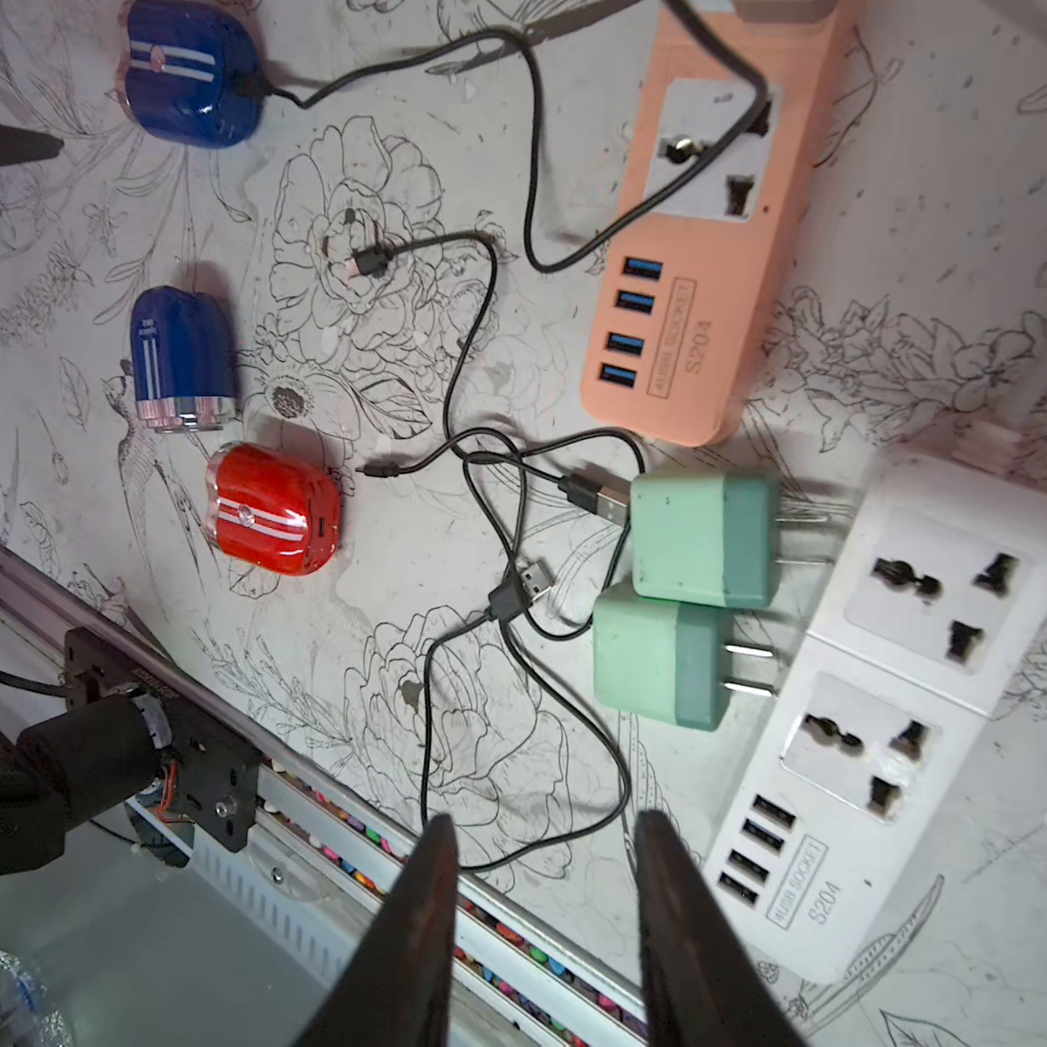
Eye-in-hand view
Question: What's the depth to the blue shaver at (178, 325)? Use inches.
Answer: 11.7in

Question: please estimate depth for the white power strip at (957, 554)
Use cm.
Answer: 15.6cm

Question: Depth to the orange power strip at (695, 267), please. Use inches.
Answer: 6.9in

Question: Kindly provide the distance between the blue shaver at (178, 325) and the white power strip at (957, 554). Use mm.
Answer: 342mm

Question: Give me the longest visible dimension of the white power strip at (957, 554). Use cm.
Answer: 15.8cm

